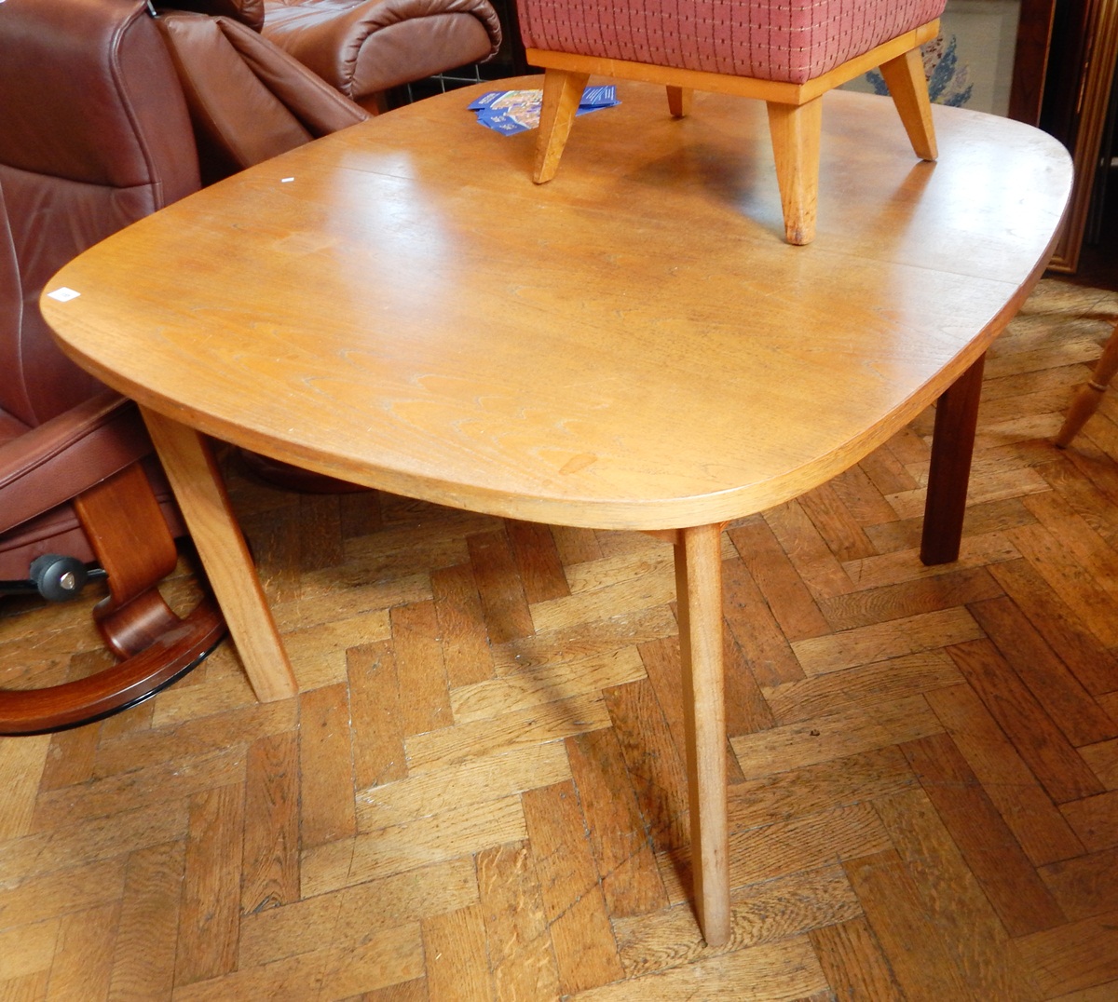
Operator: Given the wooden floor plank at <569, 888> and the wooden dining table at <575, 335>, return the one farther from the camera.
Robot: wooden floor plank
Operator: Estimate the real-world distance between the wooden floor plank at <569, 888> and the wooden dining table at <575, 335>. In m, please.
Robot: 0.74
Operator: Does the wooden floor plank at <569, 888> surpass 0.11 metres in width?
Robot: No.
